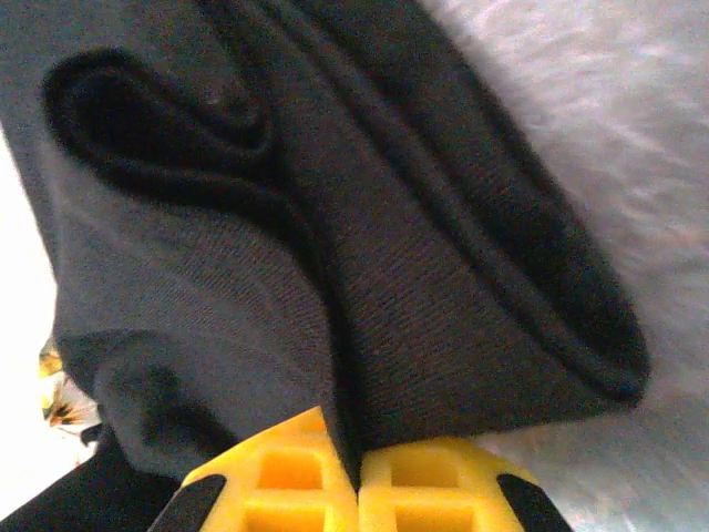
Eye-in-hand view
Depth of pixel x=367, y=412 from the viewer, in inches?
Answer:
2.9
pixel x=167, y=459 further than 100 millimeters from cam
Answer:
yes
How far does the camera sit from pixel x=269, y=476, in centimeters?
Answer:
6.8
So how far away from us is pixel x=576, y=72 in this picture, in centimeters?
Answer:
4.6
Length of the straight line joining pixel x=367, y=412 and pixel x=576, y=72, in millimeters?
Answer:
59
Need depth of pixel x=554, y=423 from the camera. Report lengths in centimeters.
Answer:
7.1
